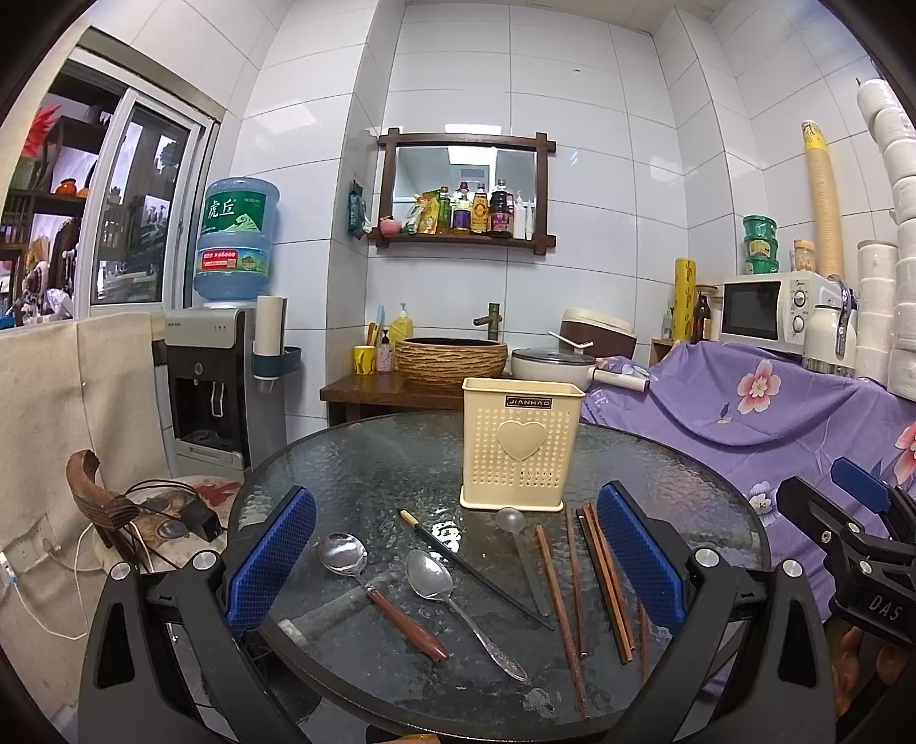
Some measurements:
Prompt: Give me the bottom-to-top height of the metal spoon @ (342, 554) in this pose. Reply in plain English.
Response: Its top is 2.3 cm up.

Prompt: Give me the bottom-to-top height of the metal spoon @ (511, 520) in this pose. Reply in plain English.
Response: It stands 1.6 cm high.

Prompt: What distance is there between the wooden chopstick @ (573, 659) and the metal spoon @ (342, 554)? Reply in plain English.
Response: That's roughly 22.0 cm.

